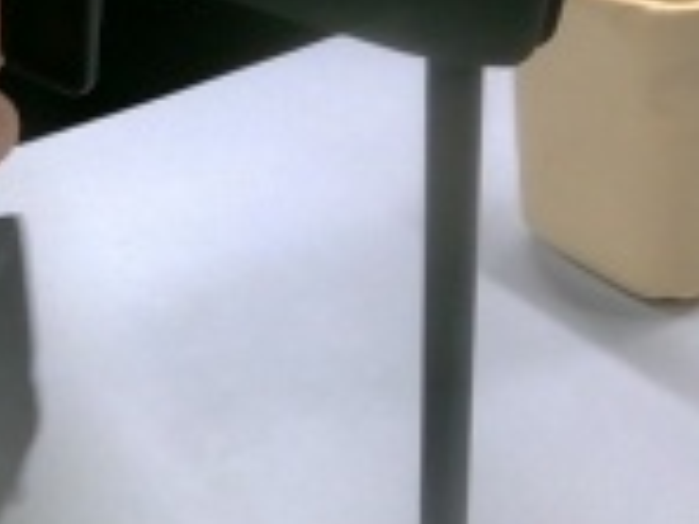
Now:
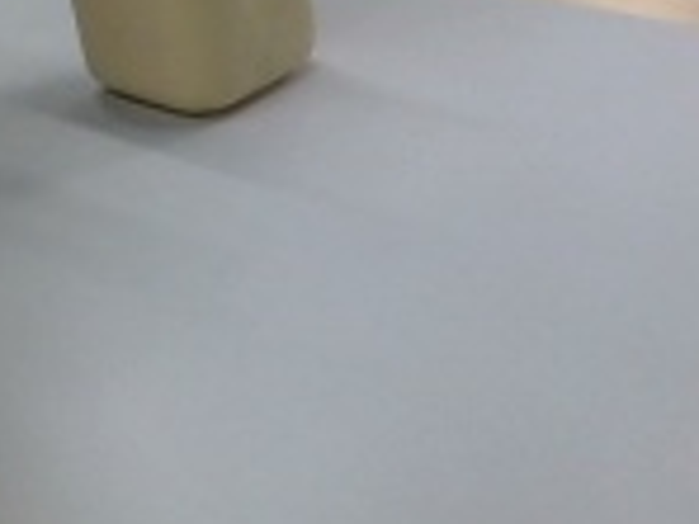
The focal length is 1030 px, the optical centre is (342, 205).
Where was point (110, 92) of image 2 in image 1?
[551, 248]
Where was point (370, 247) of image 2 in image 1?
out of view
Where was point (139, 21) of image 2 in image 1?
[605, 190]
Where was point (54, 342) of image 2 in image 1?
out of view
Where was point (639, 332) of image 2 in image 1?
out of view
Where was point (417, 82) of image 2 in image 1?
out of view
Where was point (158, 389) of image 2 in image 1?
out of view
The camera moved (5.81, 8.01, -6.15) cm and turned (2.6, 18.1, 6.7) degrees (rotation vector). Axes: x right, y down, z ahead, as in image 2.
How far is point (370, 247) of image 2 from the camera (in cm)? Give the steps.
Same point in image 1: out of view, so can't triangulate
Depth by eye ≈ 33.4 cm
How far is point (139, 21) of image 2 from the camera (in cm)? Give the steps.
Same point in image 1: (605, 190)
Lens distortion: small
Without the rotation = (605, 190) rotated by (-2.6, -18.1, -6.7) degrees = (274, 226)
Parallax in y = 226 - 21 = 205 px
Pixels from centre = 226 - 205 = 21 px
Depth = (focal length * move down - pixels from centre * move ahead) / parallax = (1030 * 8.01 - 21 * (-6.15)) / 205 = (8250.3 - (-129.15)) / 205 = 8379.45 / 205 = 40.9 cm
